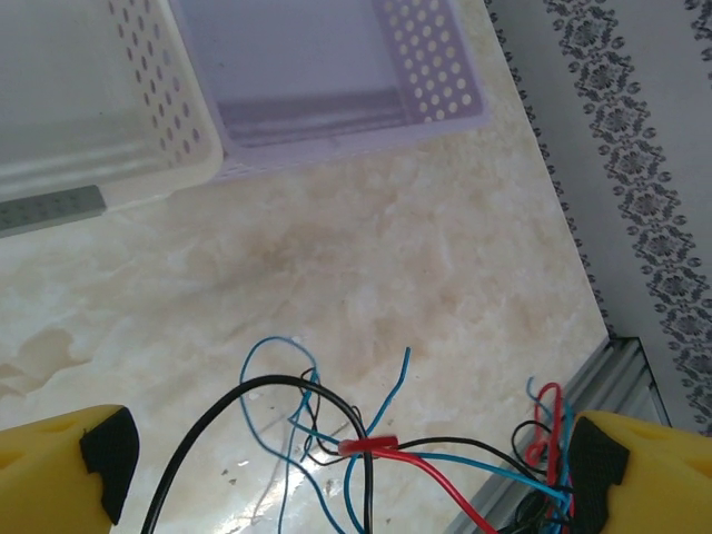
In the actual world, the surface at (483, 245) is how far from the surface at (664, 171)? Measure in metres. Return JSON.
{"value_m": 0.285}
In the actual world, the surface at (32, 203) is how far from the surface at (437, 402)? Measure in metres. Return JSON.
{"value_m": 0.342}
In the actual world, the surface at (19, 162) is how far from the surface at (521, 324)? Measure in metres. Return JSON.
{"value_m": 0.472}
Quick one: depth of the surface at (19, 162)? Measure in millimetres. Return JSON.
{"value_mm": 247}
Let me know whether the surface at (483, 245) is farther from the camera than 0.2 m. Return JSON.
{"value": true}
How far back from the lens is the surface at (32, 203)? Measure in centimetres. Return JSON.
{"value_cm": 18.0}
